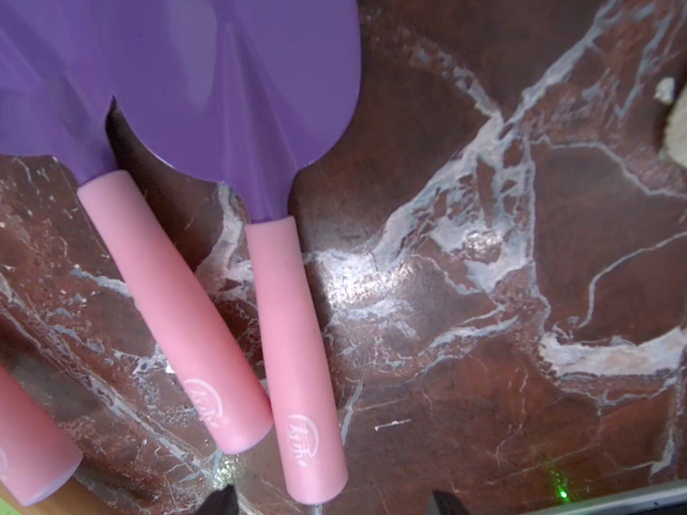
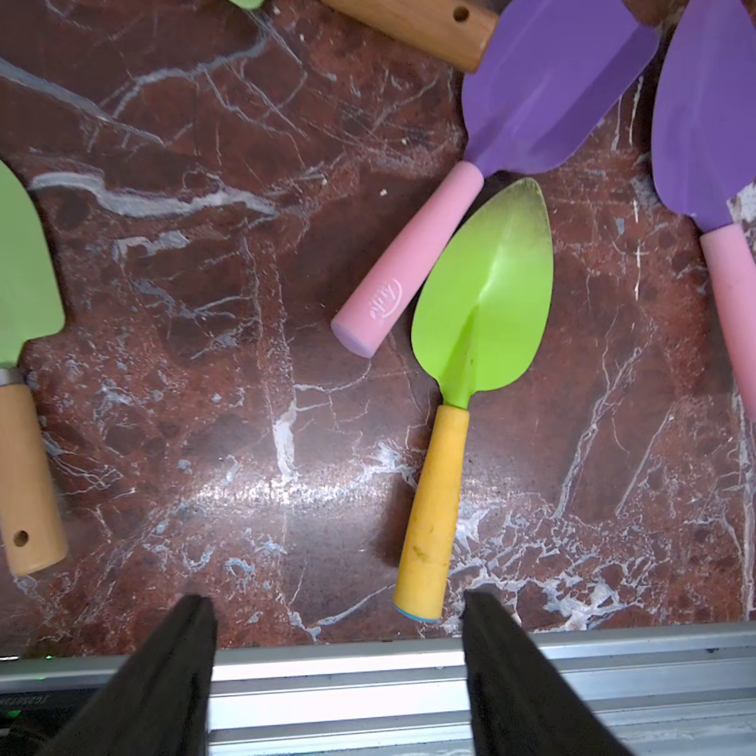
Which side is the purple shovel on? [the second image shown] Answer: right
